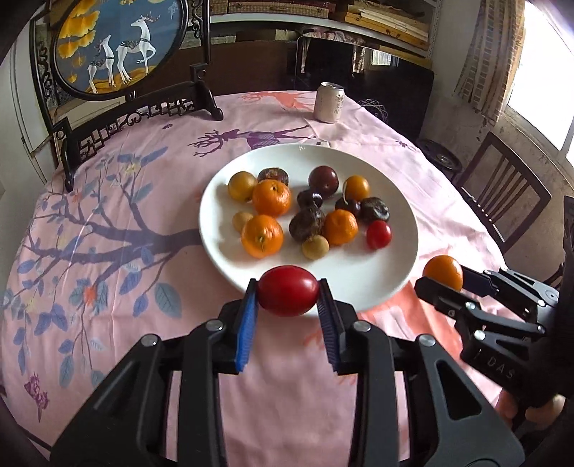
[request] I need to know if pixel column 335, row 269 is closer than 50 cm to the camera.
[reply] yes
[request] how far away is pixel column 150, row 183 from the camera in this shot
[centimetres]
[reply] 28.6 cm
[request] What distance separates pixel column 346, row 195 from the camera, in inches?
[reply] 10.9 in
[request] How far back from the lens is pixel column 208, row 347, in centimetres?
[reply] 6.2 cm
